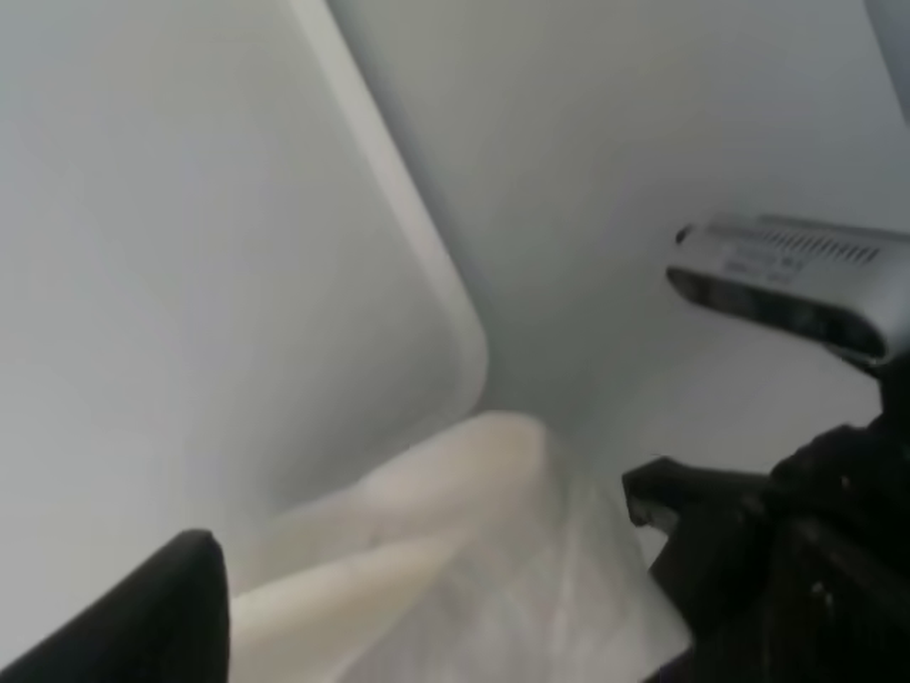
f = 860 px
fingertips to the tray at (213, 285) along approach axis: 7 inches
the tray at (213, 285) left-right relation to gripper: Left
